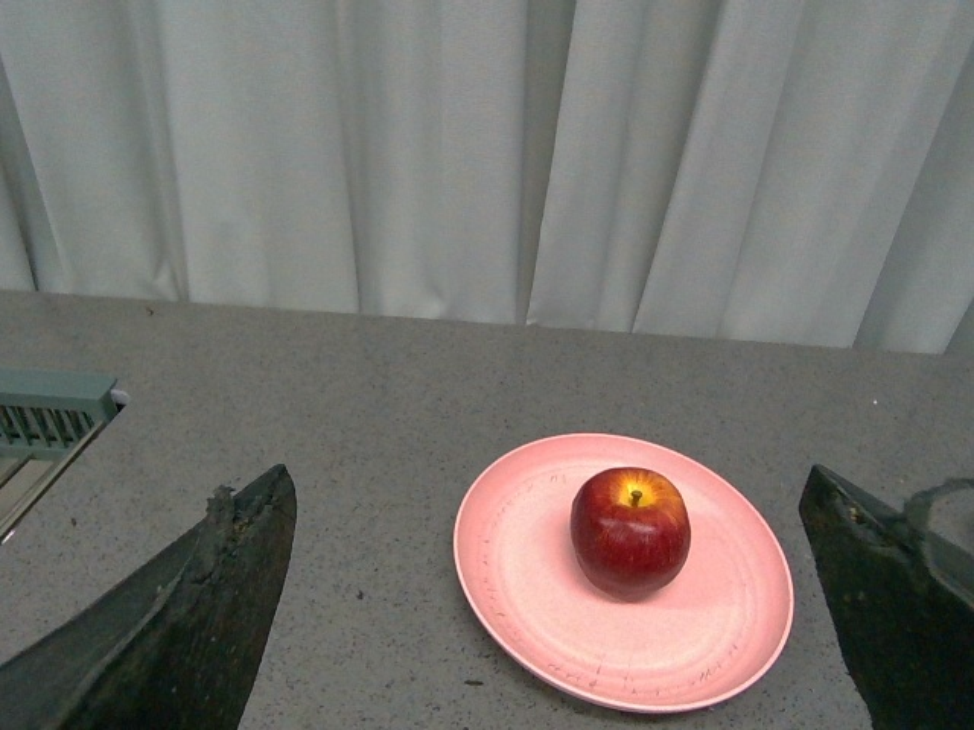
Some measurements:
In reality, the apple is seven centimetres wide.
